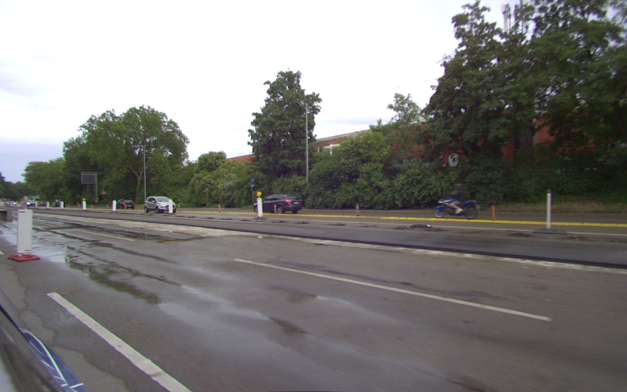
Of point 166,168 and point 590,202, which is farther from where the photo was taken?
point 166,168

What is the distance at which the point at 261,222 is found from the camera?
17.0 metres

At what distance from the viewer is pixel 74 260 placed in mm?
7844

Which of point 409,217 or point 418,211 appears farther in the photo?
point 418,211

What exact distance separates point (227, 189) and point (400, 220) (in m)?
27.0

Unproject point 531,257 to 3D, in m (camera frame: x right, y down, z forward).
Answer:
(4.85, 1.33, 7.07)

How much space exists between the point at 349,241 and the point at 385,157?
53.9ft

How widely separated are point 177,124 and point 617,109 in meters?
60.7

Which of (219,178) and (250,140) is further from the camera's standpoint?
(219,178)

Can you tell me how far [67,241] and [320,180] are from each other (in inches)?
805

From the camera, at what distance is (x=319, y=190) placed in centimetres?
2898

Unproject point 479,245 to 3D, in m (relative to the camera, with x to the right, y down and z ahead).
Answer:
(4.40, 1.27, 8.39)

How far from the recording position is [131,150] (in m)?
67.0

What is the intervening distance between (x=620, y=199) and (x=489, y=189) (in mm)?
6233

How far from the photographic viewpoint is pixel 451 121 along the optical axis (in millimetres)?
21172

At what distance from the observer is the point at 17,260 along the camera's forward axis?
8.05 m

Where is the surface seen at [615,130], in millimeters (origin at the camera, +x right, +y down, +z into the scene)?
(17917, -3652, 19047)

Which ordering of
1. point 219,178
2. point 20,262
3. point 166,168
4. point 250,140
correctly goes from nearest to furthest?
1. point 20,262
2. point 250,140
3. point 219,178
4. point 166,168

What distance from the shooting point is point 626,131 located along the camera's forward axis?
55.4ft

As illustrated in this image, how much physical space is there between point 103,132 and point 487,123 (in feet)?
196

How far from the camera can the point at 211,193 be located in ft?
142

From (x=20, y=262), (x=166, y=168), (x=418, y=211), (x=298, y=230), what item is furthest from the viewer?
(x=166, y=168)

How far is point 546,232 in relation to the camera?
33.4ft
